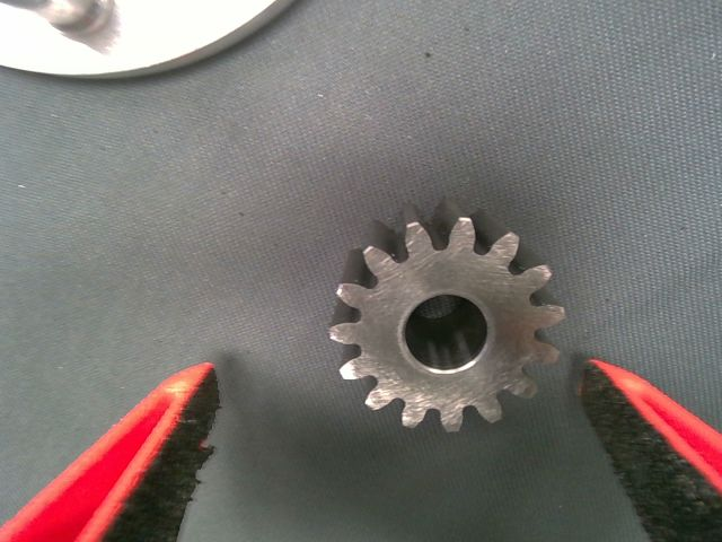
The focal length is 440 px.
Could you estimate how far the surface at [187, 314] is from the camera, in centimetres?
10.5 centimetres
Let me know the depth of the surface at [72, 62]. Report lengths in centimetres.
8.4 centimetres
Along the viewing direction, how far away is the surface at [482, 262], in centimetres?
7.4 centimetres
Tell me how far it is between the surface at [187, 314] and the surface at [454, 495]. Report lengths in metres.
0.085 metres
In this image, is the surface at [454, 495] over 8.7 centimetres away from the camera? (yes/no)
Yes
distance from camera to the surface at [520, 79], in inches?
3.4 inches
